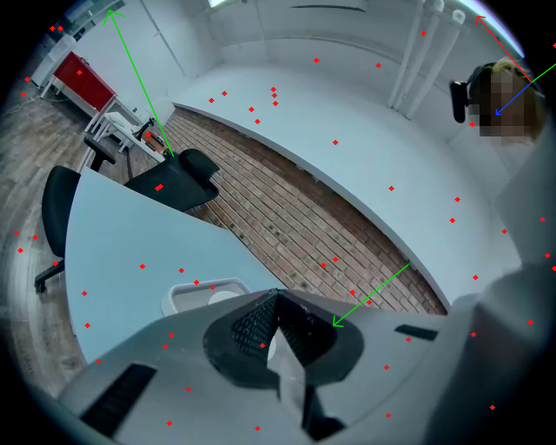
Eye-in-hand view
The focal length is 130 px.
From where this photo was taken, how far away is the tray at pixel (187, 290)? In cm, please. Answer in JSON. {"estimate_cm": 18}
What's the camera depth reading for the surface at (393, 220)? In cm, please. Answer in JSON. {"estimate_cm": 67}
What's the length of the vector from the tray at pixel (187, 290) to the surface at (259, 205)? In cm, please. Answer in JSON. {"estimate_cm": 79}
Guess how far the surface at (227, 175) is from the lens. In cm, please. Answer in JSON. {"estimate_cm": 104}
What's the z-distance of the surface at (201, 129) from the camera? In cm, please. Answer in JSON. {"estimate_cm": 129}
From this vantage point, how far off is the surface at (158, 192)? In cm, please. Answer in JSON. {"estimate_cm": 64}
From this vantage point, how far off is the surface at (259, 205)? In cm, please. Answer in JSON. {"estimate_cm": 94}
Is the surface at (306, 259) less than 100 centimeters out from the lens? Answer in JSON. {"estimate": true}
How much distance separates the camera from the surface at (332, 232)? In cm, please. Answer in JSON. {"estimate_cm": 83}
